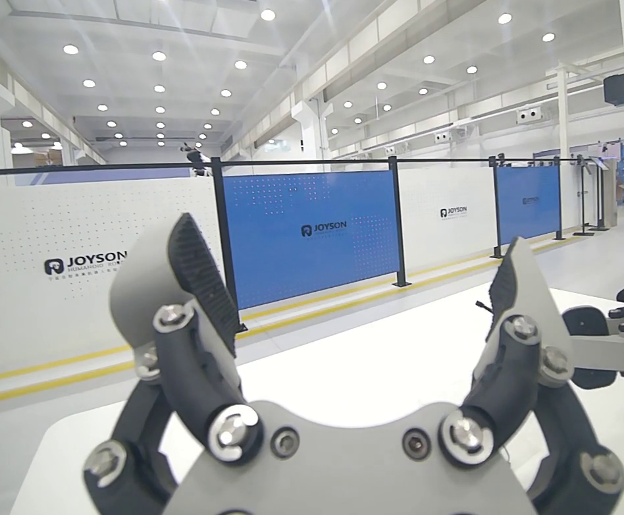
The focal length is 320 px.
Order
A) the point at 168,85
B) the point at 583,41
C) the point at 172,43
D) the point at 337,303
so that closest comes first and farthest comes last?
the point at 337,303, the point at 583,41, the point at 172,43, the point at 168,85

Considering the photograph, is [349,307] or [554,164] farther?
[554,164]

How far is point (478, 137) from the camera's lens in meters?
5.604

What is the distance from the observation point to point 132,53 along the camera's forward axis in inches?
210.86

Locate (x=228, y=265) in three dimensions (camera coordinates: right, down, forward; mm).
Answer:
(-552, 49, 2188)

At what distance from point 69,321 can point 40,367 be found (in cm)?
29.2

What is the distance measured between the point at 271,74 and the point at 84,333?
5907 mm

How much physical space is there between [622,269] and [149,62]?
7.453 m

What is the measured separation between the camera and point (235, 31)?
5.109 metres

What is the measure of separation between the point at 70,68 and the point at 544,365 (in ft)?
25.698

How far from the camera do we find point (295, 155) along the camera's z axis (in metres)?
6.789

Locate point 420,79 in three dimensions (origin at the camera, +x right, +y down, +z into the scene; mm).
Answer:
(2082, -3461, 5600)

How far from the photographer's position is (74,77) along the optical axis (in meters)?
5.757

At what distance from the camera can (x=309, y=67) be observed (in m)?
5.956

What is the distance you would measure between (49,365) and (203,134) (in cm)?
643.5

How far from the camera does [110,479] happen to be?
0.074 meters

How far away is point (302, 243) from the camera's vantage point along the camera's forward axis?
7.791 ft

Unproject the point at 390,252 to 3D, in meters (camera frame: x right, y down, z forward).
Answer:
(0.685, -0.040, 2.729)

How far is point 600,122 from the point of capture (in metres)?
4.116

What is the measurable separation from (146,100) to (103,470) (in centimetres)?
793.2

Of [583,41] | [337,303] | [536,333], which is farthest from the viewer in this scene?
[583,41]

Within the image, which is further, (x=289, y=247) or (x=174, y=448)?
(x=289, y=247)

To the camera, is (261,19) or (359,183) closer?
(359,183)
